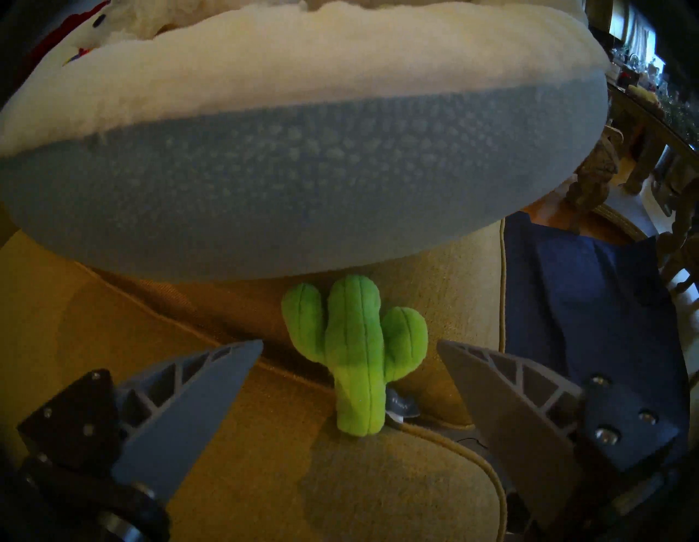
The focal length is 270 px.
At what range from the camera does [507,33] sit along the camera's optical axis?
0.06 metres

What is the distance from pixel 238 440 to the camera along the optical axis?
0.14 metres

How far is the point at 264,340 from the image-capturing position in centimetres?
21.1

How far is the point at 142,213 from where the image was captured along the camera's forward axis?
2.47 inches

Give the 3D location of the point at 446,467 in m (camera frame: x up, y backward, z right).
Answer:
(-0.125, -0.150, 0.062)

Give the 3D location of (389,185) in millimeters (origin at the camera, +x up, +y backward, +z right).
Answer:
(22, -69, 11)

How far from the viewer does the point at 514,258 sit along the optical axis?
1133 mm

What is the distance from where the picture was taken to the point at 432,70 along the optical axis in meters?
0.05

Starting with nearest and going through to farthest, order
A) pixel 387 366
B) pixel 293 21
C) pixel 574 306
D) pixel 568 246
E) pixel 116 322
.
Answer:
pixel 293 21
pixel 387 366
pixel 116 322
pixel 574 306
pixel 568 246

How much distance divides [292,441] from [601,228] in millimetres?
1929

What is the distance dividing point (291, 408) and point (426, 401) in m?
0.11

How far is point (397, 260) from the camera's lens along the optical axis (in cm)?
23.2

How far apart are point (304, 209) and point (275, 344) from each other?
0.17m

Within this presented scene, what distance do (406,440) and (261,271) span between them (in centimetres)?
14.6

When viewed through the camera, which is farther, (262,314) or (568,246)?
(568,246)

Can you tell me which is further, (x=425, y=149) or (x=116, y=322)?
(x=116, y=322)

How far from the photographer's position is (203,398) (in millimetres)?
74
